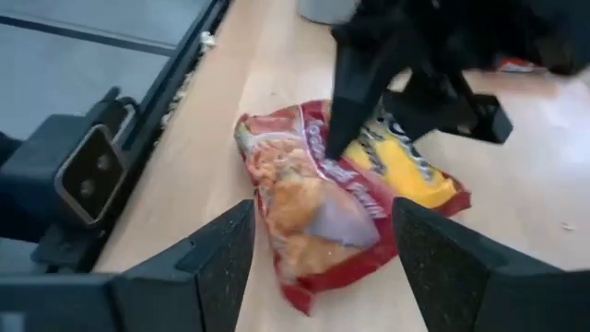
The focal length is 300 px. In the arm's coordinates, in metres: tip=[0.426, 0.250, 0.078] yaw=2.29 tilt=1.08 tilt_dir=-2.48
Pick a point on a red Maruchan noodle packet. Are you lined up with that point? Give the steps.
Red Maruchan noodle packet: pixel (333, 253)
Going straight down, the gripper lands at: (306, 268)
Error right in the image ≈ 0.013 m
Error up in the image ≈ 0.007 m
Image right, in the arm's axes = (cos(yaw), sin(yaw)) = (cos(2.29), sin(2.29)) = (-0.659, 0.752)
Image up, in the arm's axes = (-sin(yaw), cos(yaw)) = (-0.752, -0.659)
Move = error right × image right + error up × image up = 0.013 × (-0.659, 0.752) + 0.007 × (-0.752, -0.659) = (-0.014, 0.005) m
Target = tip + move = (0.426, 0.250) + (-0.014, 0.005) = (0.412, 0.255) m
Distance to move = √((-0.014)² + 0.005²) = 0.015 m
Lined up (within 0.02 m)? 0.015 < 0.02, so yes
